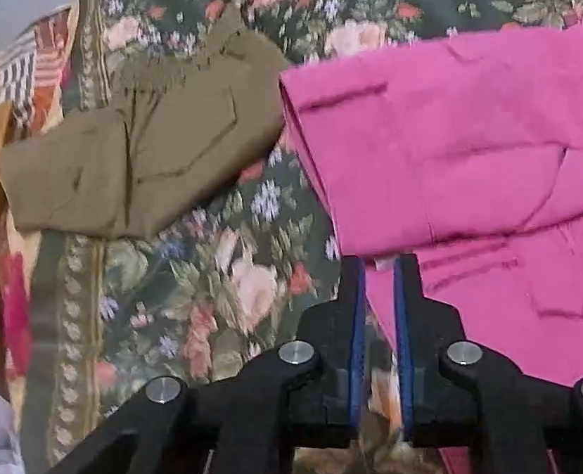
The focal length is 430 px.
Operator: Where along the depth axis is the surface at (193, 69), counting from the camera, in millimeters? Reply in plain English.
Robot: The surface at (193, 69) has a depth from the camera of 423 mm.
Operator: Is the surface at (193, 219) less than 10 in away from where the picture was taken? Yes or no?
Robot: No
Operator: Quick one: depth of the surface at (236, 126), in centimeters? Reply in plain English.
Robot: The z-distance from the camera to the surface at (236, 126) is 35.3 cm.
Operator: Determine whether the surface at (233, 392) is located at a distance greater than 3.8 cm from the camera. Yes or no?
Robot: Yes
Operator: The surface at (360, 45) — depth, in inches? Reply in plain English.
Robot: From where the picture was taken, the surface at (360, 45) is about 12.0 in away.
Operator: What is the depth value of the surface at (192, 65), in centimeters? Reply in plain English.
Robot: From where the picture was taken, the surface at (192, 65) is about 43.2 cm away.
